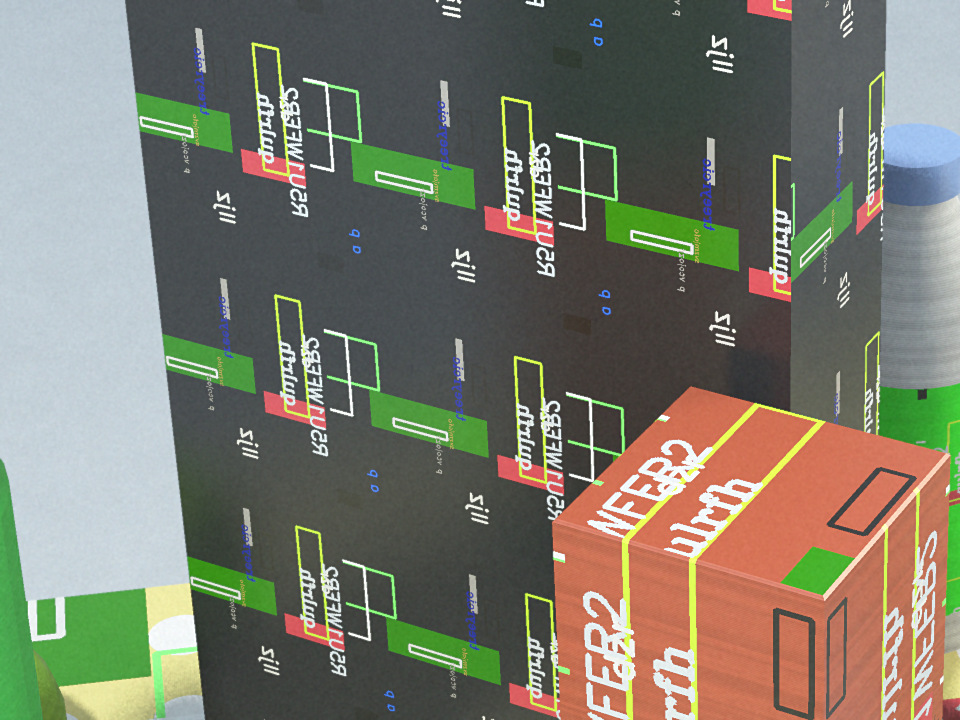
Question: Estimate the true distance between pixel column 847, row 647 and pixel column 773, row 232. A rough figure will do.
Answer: 11 cm

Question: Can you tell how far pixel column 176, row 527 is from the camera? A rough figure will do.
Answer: 263 cm

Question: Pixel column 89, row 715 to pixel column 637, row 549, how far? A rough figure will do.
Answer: 34 cm

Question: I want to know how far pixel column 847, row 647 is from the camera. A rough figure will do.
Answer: 76 cm

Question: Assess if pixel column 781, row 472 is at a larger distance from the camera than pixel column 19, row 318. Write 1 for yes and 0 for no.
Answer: 0

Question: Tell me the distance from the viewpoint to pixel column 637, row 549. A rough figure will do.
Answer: 76 cm

